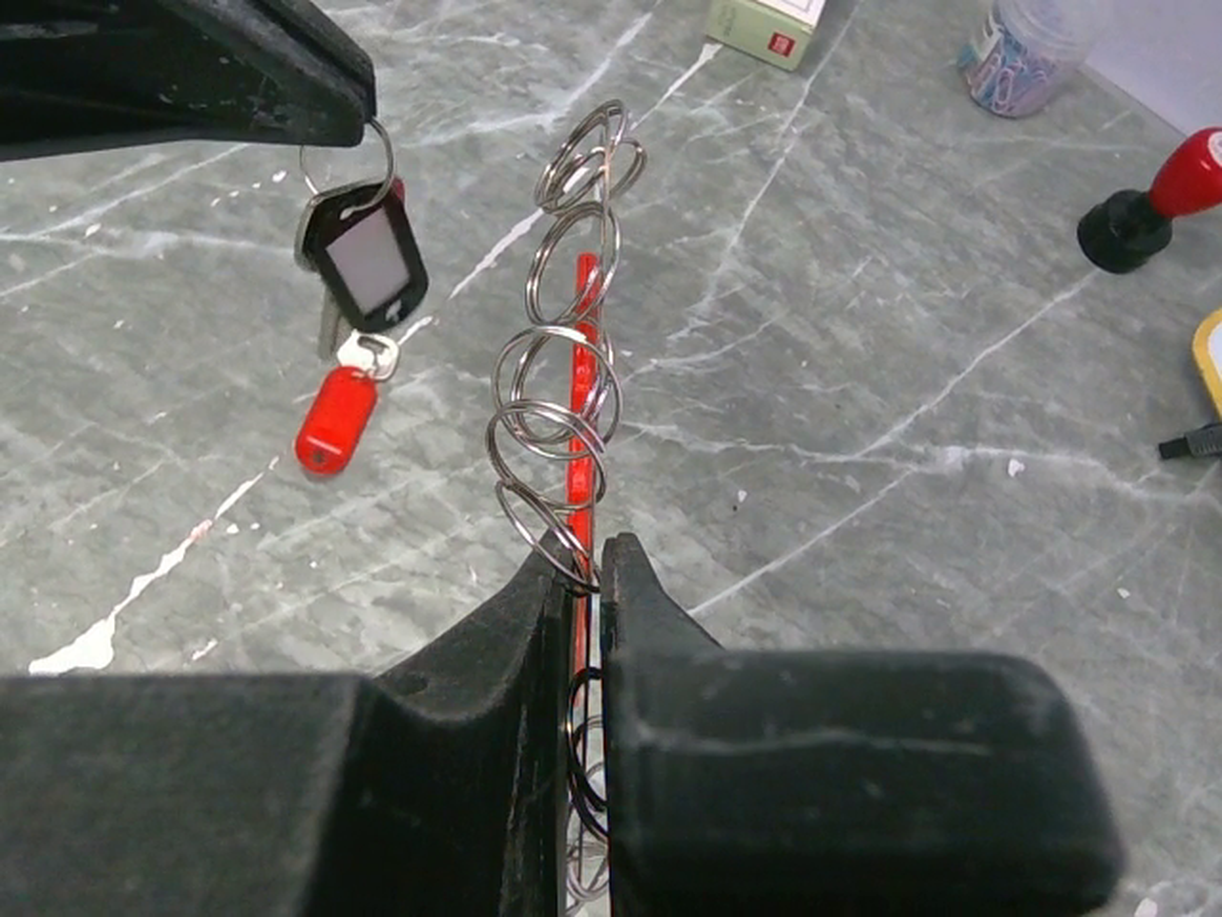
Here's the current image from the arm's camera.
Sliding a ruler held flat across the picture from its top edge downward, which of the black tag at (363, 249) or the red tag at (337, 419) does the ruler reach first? the black tag
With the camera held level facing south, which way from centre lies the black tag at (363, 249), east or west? east
